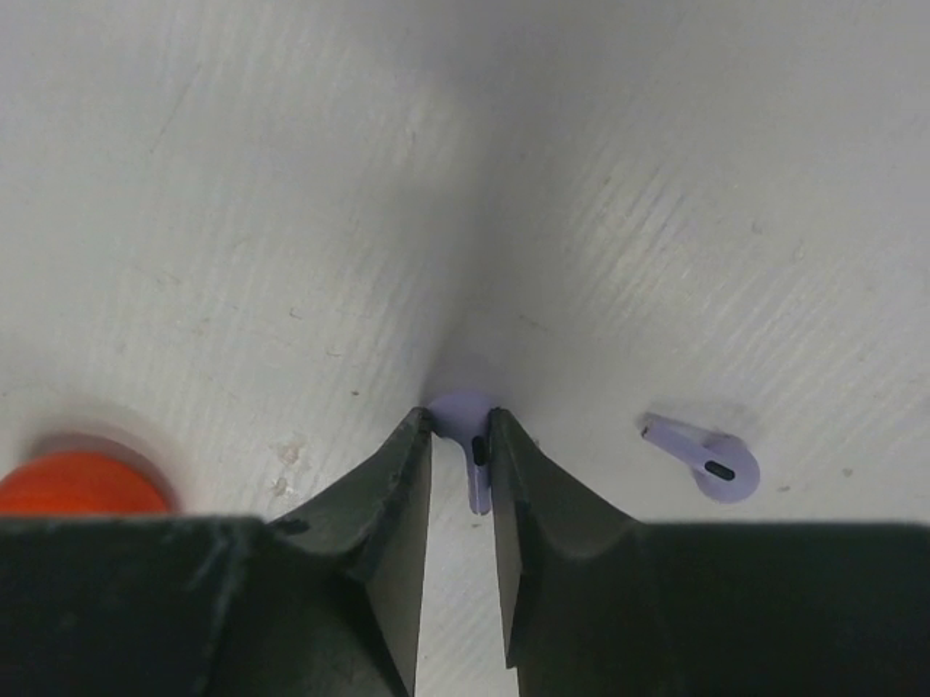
Prompt: Compared with the jaws, is the lilac earbud located at (724, 468) on the left or the right?
Response: right

Prompt: Tell me the distance between the camera and the lilac earbud located at (724, 468). I need it in m. Round it. Just the number.
Response: 0.15

